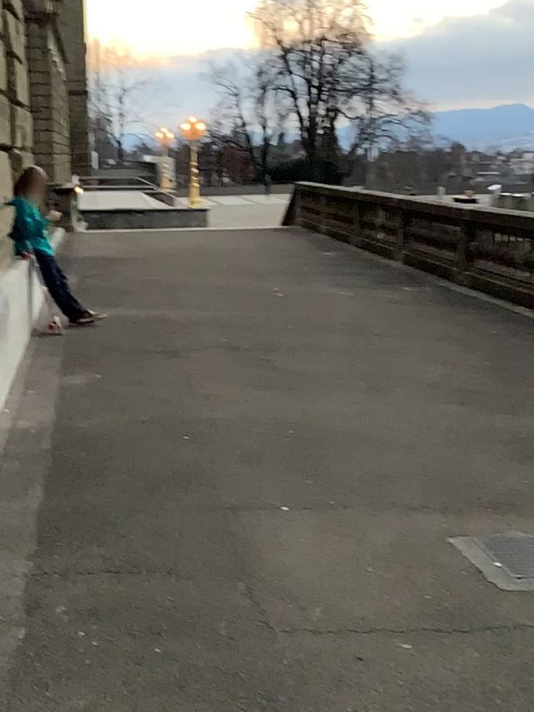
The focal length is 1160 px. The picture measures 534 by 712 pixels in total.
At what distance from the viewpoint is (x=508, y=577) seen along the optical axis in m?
4.82

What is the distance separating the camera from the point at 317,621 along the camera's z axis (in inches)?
170

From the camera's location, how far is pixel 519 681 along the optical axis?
3.91 metres

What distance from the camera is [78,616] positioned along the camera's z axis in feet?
14.0
